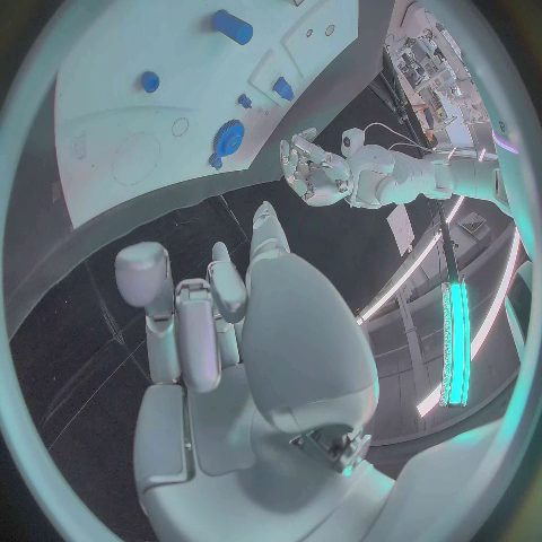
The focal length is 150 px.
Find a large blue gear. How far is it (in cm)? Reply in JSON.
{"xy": [228, 140], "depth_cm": 21.5}
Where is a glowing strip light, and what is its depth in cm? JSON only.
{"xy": [390, 293], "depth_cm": 188.9}
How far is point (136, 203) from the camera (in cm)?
17.2
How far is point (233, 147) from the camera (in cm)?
23.5
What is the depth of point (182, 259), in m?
0.67
